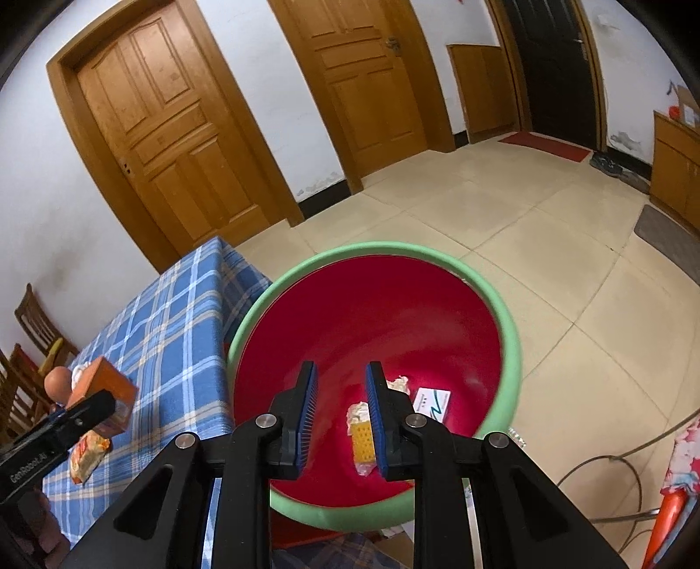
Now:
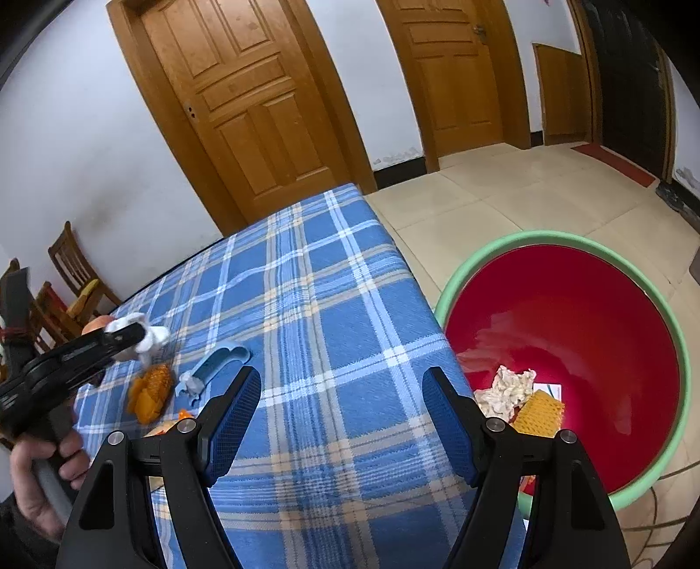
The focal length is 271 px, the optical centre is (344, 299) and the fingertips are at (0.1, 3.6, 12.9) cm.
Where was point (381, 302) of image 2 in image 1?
[191, 337]
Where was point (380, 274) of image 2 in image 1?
[197, 316]
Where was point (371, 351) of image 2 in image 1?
[178, 371]
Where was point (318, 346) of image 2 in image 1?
[158, 371]
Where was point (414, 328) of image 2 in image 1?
[201, 353]
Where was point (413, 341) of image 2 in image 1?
[197, 362]
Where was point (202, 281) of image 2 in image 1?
[118, 333]
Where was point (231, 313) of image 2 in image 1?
[128, 355]
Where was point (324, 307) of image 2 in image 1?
[166, 344]
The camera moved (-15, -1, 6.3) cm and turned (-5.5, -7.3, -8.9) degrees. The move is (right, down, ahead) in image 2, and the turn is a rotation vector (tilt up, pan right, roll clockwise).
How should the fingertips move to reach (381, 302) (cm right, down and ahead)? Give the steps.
Same point in image 1: (191, 337)
Lens distortion: too large to triangulate
Estimated depth ≈ 19.4 cm
Right of the camera = (x − centre x) × depth ÷ focal length = (381 − 344) × 19.4 ÷ 271 = 2.6 cm
Down from the camera = (y − centre y) × depth ÷ focal length = (302 − 299) × 19.4 ÷ 271 = 0.2 cm
Offset = (right, down, depth) − fingertips = (2.6, 0.2, 19.4) − (0.1, 3.6, 12.9) = (2.5, -3.4, 6.5) cm
Between the fingers? no
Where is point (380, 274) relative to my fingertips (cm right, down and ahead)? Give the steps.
Same point in image 1: (197, 316)
Lens distortion: too large to triangulate
Estimated depth ≈ 21.3 cm
Right of the camera = (x − centre x) × depth ÷ focal length = (380 − 344) × 21.3 ÷ 271 = 2.8 cm
Down from the camera = (y − centre y) × depth ÷ focal length = (274 − 299) × 21.3 ÷ 271 = -2.0 cm
Offset = (right, down, depth) − fingertips = (2.8, -2.0, 21.3) − (0.1, 3.6, 12.9) = (2.7, -5.6, 8.4) cm
Between the fingers? no
